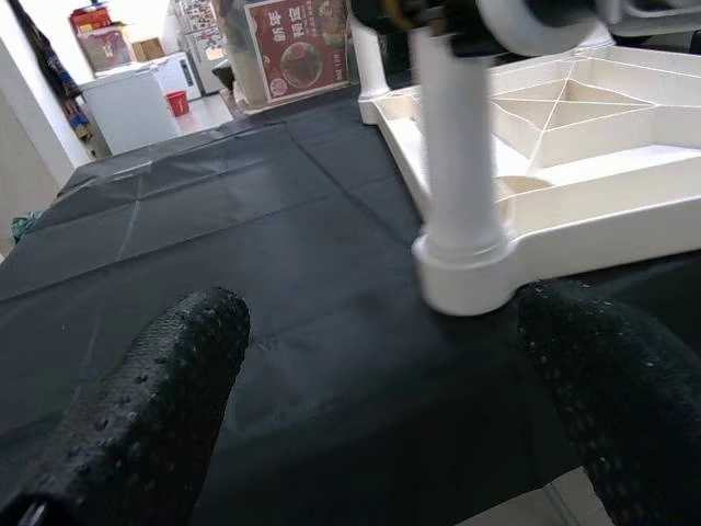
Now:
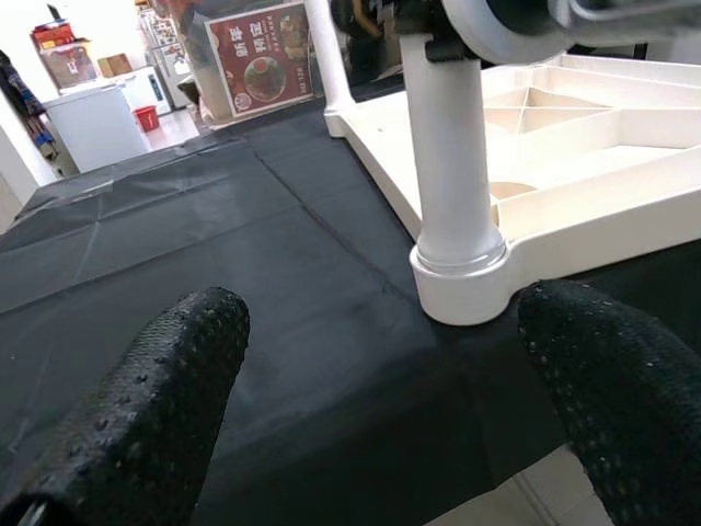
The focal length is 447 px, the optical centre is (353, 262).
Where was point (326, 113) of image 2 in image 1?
[360, 100]
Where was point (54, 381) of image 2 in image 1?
[104, 351]
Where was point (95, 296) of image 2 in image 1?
[140, 272]
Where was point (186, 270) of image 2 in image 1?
[228, 250]
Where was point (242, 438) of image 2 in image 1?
[292, 414]
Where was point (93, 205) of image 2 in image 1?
[133, 184]
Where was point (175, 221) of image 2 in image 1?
[215, 203]
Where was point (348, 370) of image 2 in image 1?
[396, 353]
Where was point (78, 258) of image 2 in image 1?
[121, 235]
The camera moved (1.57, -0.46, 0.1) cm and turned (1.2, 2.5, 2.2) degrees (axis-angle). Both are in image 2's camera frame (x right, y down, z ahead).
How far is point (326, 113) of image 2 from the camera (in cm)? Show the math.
Match in image 1: (360, 100)
Lens distortion: small
Corrected for the turn = (360, 100) rotated by (-1.2, -2.5, -2.2) degrees = (335, 111)
Shift in x = 335 − 326 = 9 px, too small to triangulate
Estimated depth ≈ 56.5 cm
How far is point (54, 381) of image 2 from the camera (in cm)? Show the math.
Match in image 1: (104, 351)
Lens distortion: small
Corrected for the turn = (104, 351) rotated by (-1.2, -2.5, -2.2) degrees = (80, 373)
Shift in x = 80 − 54 = 26 px
Pixels from centre = 80 − 353 = -273 px
Depth = (focal length × move right − pixels from centre × move ahead) ÷ shift = (447 × 1.57 − (-273) × 0.1) ÷ 26 = (701.79 − (-27.3)) ÷ 26 = 729.09 ÷ 26 = 28.0 cm
